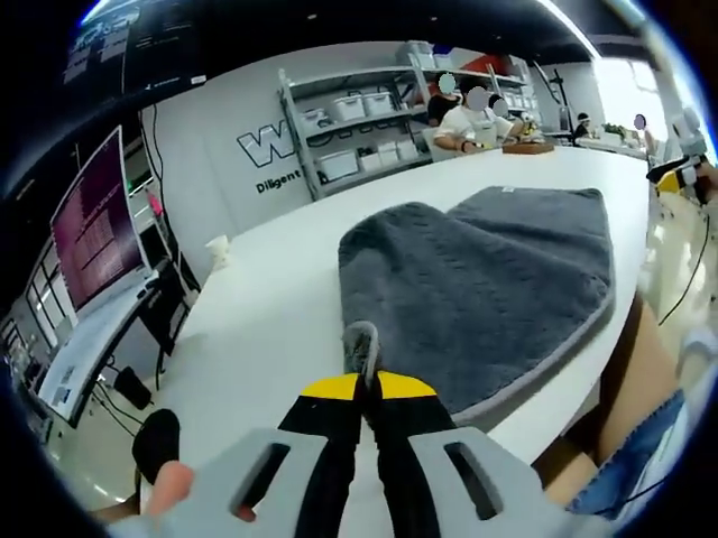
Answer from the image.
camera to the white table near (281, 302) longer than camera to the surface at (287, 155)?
No.

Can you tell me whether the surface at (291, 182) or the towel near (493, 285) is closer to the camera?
The towel near (493, 285).

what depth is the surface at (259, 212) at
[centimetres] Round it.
249 cm.

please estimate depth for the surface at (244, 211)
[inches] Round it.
94 in.

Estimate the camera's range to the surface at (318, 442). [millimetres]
58 mm.

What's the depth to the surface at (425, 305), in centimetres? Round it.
23 cm.

